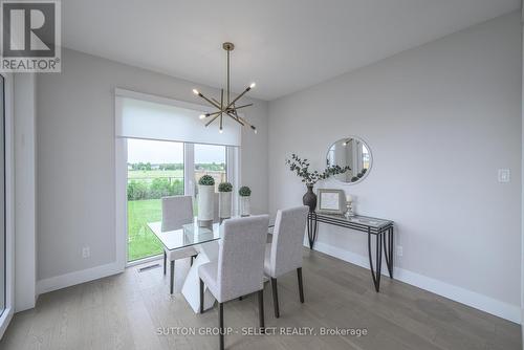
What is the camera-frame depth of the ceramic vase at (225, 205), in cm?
243.2
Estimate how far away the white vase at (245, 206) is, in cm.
247.9
